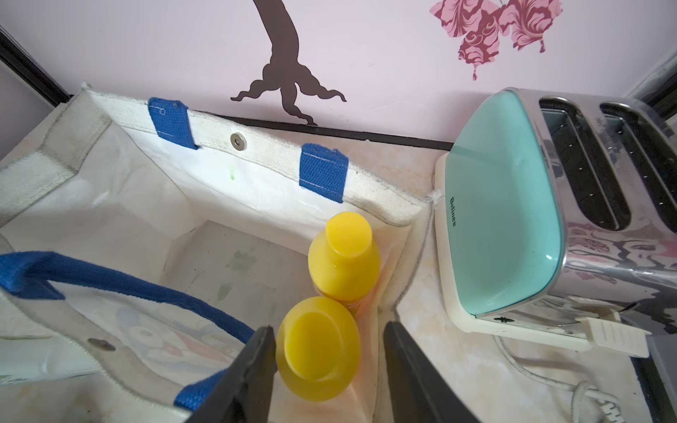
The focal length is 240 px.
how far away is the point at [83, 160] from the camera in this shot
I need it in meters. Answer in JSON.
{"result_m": 0.208}
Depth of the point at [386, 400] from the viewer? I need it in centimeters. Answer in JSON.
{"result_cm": 10.7}
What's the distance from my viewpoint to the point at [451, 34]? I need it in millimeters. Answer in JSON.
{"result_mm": 375}
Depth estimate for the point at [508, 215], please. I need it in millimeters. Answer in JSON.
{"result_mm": 235}
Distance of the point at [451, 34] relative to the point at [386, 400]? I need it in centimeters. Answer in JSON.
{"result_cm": 45.8}
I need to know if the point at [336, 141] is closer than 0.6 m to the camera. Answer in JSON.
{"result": true}
